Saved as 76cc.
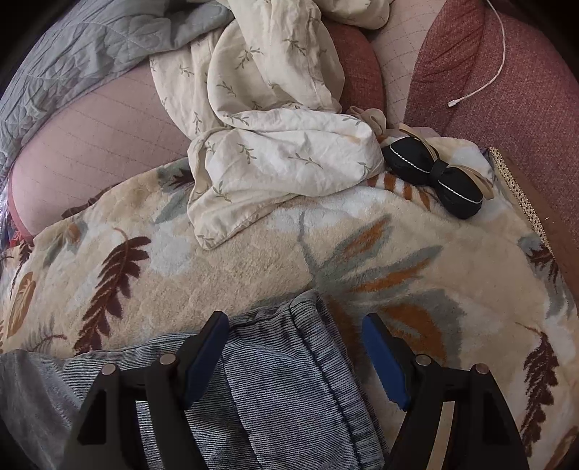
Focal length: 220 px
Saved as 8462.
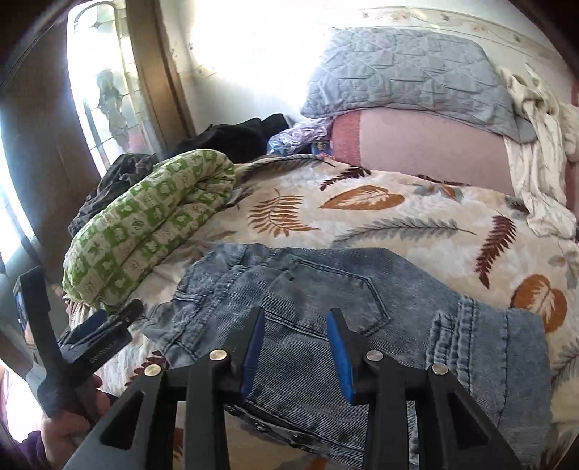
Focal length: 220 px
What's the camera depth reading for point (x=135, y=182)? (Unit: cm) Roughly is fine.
Looks like 38 centimetres.

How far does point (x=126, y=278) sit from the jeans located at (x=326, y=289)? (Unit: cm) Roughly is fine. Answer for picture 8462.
Somewhere around 35 centimetres.

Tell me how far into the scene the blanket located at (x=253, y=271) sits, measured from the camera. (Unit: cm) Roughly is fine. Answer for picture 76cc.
Around 15 centimetres.

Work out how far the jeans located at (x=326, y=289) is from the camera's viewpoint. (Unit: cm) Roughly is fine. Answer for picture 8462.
I'd estimate 25 centimetres.

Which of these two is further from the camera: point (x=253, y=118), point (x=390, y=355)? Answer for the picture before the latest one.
Point (x=253, y=118), by depth.

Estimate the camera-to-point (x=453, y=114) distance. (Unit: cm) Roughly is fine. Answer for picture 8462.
Depth: 36 centimetres.

